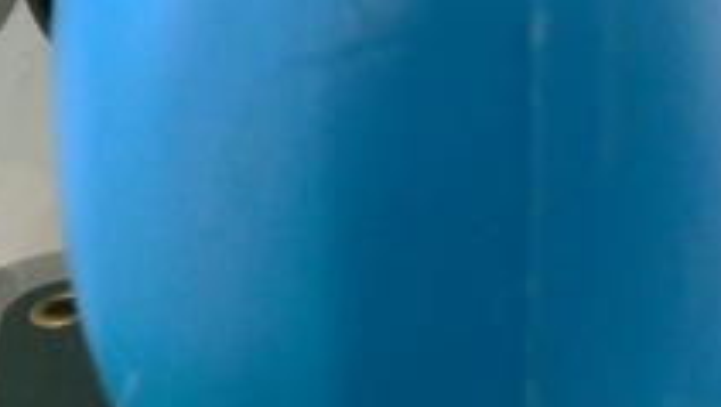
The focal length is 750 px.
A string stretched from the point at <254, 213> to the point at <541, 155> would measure 2 centimetres.
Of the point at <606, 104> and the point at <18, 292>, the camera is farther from the point at <18, 292>.
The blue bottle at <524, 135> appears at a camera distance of 4 centimetres.
